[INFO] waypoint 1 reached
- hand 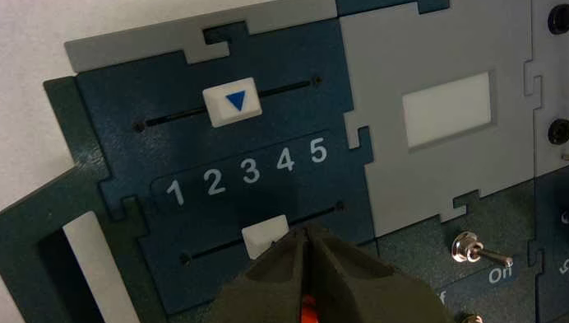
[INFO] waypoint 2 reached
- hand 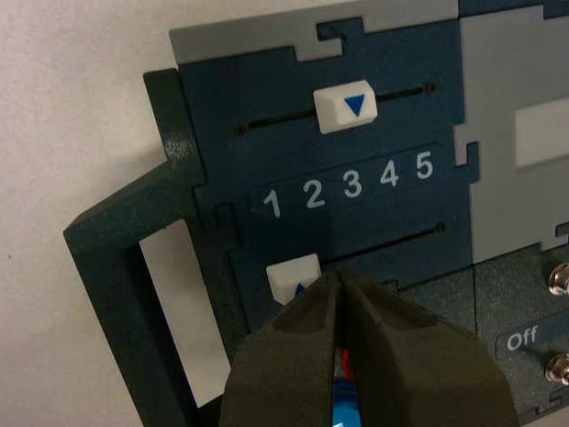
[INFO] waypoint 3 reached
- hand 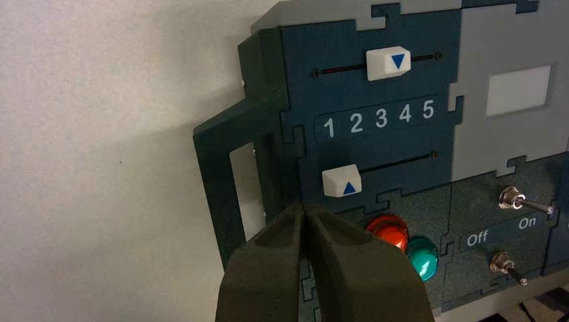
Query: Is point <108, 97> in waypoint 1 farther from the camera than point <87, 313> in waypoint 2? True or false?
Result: false
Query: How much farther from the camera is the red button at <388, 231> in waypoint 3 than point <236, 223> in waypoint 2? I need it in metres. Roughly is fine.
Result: 0.03 m
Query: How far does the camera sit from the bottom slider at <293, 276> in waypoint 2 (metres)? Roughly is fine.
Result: 0.14 m
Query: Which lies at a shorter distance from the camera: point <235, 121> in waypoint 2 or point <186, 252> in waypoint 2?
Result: point <235, 121> in waypoint 2
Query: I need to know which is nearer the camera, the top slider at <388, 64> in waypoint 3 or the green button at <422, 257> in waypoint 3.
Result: the top slider
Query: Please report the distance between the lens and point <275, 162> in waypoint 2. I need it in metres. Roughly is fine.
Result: 0.14 m
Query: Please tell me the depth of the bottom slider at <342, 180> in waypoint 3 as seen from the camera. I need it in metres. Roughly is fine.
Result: 0.14 m
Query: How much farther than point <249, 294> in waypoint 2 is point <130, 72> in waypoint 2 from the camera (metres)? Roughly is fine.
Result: 0.05 m
